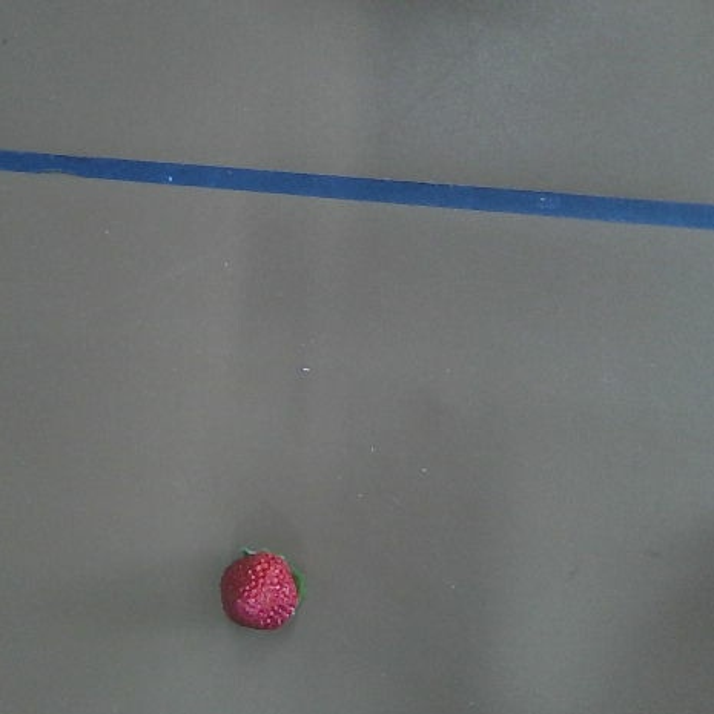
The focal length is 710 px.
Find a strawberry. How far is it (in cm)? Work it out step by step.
Position in the image: (261, 584)
Opposite edges: (222, 582), (299, 597)
Apparent size = √((299 − 222)² + (597 − 582)²) = 78 px
Physical size ≈ 3.2 cm
Depth = focal length × physical size ÷ apparent size = 710 × 3.2 ÷ 78 = 29.1 cm
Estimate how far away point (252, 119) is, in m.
0.319
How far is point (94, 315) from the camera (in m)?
0.328
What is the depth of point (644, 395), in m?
0.289
